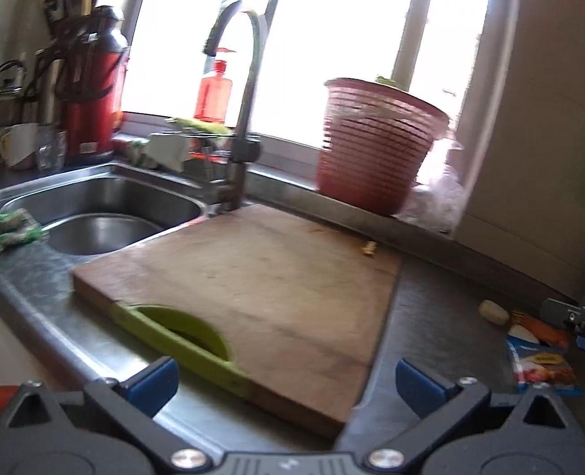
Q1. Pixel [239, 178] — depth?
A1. 55.6 centimeters.

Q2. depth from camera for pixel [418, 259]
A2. 56.0 centimeters.

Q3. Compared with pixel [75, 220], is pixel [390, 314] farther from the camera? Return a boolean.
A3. False

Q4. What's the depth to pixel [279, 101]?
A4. 78.5 centimeters.

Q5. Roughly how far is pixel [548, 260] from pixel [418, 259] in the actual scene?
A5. 26.4 centimeters.

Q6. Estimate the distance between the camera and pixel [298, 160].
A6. 78.0 centimeters.

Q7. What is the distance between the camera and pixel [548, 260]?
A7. 49.2 centimeters.

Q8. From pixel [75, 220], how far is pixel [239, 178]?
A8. 36.2 centimeters.

